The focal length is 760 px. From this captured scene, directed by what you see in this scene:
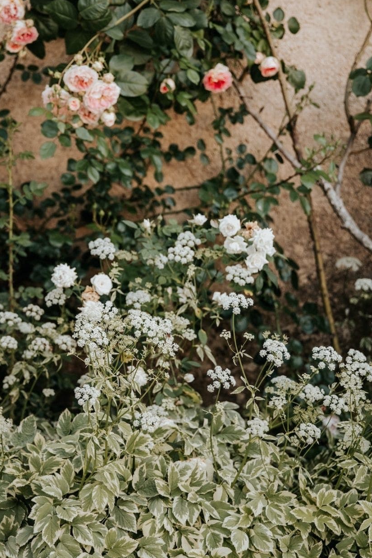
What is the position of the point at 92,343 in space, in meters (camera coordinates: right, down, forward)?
(-0.27, 0.18, 2.17)

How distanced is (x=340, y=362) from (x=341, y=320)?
1203 millimetres

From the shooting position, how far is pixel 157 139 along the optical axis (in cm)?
330

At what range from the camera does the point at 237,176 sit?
324 cm

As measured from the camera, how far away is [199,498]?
7.29 feet

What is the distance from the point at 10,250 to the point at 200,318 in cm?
82

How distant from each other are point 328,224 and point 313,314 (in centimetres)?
45

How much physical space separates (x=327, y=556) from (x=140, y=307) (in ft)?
3.29

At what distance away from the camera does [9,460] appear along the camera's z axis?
7.47 ft

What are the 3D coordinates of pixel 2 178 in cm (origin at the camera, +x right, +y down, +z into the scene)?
(-79, -43, 324)

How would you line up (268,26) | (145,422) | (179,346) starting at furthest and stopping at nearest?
(268,26) > (179,346) > (145,422)

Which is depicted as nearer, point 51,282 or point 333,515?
point 333,515

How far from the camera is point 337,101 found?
11.2ft

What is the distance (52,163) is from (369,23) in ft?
5.05

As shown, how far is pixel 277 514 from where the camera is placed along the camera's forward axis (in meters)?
2.27

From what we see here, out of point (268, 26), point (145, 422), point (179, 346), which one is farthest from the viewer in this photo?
point (268, 26)

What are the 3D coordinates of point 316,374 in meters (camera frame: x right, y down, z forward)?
(0.41, 0.30, 2.47)

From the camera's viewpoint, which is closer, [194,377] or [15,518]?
[15,518]

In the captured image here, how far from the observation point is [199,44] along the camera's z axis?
3.01 m

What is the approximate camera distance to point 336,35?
11.0 feet

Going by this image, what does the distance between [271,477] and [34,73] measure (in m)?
1.88

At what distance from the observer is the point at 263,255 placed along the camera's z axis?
253 centimetres

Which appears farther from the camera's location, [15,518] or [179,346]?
[179,346]
